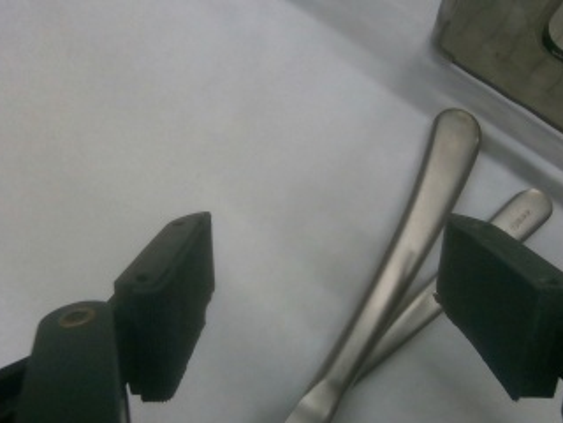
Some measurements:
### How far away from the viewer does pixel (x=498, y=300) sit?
2.9 inches.

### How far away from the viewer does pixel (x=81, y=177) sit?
6.6 inches.

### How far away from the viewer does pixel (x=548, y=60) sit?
4.5 inches.

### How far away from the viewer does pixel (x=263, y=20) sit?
6.6 inches.

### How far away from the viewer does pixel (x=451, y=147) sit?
5.6 inches.

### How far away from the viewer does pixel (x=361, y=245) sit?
5.6 inches.

